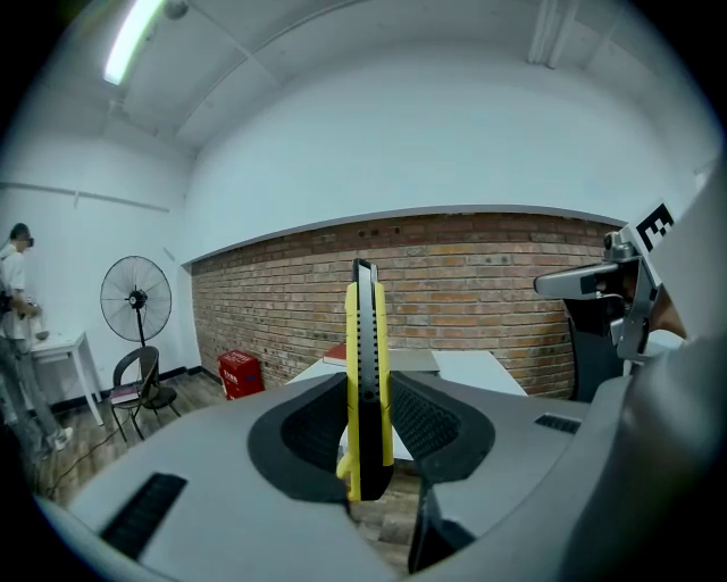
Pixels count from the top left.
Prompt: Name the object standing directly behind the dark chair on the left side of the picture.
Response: It is a large round fan on a stand.

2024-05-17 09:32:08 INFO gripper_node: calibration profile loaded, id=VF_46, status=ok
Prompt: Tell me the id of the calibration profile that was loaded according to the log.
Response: The loaded calibration profile has the id VF_46.

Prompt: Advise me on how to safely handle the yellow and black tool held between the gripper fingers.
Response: Hold it by its yellow and black body and keep any blade retracted and pointed away from people.

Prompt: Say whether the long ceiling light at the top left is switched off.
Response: No, the ceiling light is glowing.

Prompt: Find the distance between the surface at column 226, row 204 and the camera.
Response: Somewhere near 43.1 inches.

